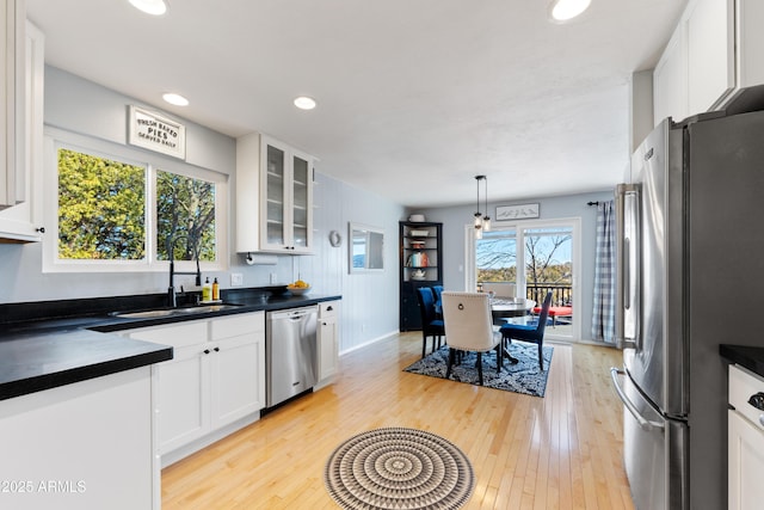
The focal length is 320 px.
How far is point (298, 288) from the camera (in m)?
3.31
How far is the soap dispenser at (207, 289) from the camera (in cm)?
268.8
